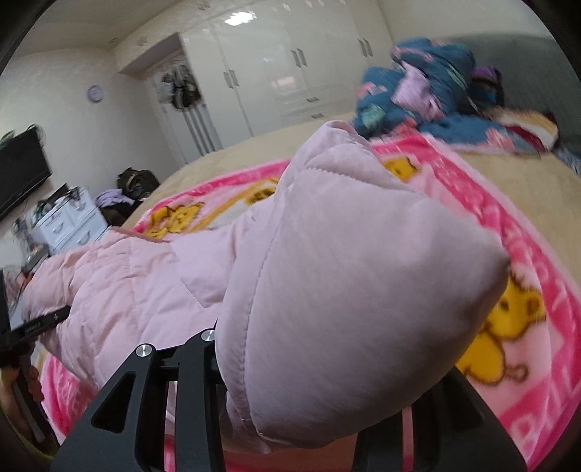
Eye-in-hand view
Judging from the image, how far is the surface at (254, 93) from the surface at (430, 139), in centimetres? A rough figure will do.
roughly 223 centimetres
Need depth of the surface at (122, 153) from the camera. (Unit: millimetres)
roughly 1933 millimetres
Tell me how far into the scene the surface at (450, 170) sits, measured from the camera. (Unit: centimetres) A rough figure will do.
roughly 40 centimetres
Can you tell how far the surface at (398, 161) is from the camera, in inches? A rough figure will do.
roughly 19 inches
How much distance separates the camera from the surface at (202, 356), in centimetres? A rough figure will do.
roughly 6 centimetres
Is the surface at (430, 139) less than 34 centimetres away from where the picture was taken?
no
